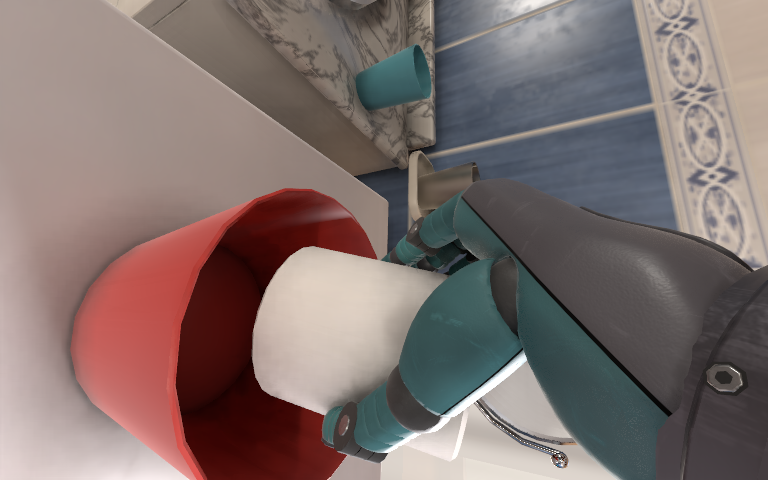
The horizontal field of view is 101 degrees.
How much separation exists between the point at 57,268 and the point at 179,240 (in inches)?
3.73

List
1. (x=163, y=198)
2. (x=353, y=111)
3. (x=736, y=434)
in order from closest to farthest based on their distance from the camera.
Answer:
(x=736, y=434) → (x=163, y=198) → (x=353, y=111)

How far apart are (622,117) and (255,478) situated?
67.6cm

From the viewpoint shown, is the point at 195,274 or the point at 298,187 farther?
the point at 298,187

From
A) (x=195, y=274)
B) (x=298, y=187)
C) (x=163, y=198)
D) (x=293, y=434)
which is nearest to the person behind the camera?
(x=195, y=274)

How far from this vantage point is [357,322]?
132mm

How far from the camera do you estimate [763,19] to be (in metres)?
0.47

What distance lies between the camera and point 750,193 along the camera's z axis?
432 millimetres

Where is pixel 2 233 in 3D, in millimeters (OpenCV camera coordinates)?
(-202, -3, 167)

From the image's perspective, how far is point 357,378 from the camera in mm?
130

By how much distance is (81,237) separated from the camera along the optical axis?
19.5 centimetres

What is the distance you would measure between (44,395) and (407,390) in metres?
0.22

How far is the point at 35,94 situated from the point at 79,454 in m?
0.21

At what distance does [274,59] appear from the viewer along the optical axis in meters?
0.42

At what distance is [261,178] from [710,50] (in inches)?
27.27

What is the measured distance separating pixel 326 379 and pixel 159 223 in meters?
0.19

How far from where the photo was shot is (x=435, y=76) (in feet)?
2.39

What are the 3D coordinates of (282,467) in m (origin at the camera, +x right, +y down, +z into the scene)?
(-0.059, 0.133, 0.185)

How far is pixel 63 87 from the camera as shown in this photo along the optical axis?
19.4cm

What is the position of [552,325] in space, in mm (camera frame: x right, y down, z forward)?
(32, 16, 60)

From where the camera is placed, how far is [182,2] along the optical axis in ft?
1.14

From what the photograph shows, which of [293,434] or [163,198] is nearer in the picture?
[293,434]

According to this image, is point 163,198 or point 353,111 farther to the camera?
point 353,111
